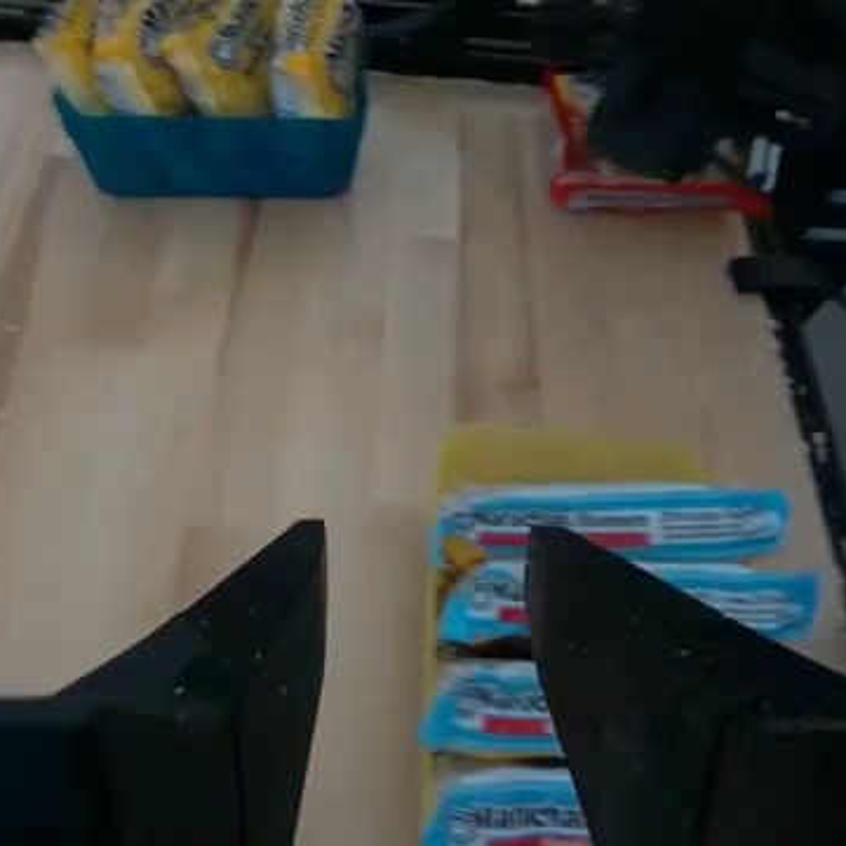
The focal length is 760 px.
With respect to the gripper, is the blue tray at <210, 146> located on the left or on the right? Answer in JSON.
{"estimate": "left"}

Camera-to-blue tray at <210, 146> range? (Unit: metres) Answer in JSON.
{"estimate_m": 0.460}

